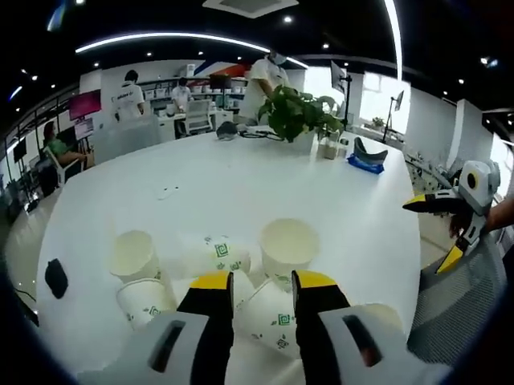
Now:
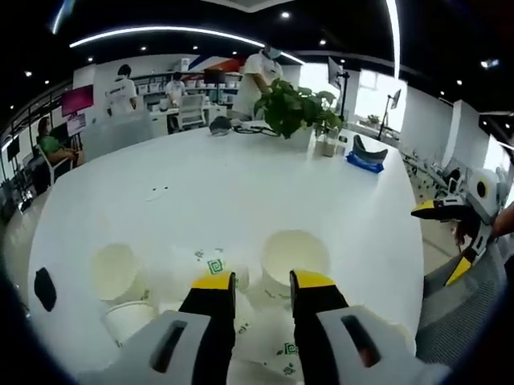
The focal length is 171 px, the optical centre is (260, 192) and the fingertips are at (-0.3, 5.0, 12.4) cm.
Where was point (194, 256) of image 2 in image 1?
[203, 240]
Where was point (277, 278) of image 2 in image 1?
[274, 257]
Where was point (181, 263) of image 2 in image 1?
[191, 247]
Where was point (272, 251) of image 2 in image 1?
[270, 236]
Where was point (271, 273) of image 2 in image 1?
[269, 254]
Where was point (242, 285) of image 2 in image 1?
[245, 268]
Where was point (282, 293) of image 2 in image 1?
[279, 274]
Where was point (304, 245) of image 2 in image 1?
[299, 231]
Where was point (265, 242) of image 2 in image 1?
[264, 227]
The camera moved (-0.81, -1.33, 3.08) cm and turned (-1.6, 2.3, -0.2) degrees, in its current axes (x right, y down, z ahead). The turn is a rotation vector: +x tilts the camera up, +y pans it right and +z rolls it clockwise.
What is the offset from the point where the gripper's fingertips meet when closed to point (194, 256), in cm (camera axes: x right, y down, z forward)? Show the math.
In image 1: (203, 240)
Lens distortion: too large to triangulate
Depth ~ 16.2 cm
Right of the camera ~ -7.0 cm
Down from the camera ~ 6.8 cm
From the fingertips = (right, down, depth) - fingertips = (-7.0, 6.8, 16.2) - (-0.3, 5.0, 12.4) = (-6.7, 1.8, 3.8) cm
If I closed now, would that point be between the fingertips? no
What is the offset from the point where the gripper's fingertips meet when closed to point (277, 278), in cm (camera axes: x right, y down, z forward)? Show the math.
In image 1: (274, 257)
Lens distortion: too large to triangulate
Depth ~ 13.5 cm
Right of the camera ~ 1.4 cm
Down from the camera ~ 7.6 cm
From the fingertips = (right, down, depth) - fingertips = (1.4, 7.6, 13.5) - (-0.3, 5.0, 12.4) = (1.7, 2.6, 1.1) cm
If I closed now, would that point be between the fingertips? no
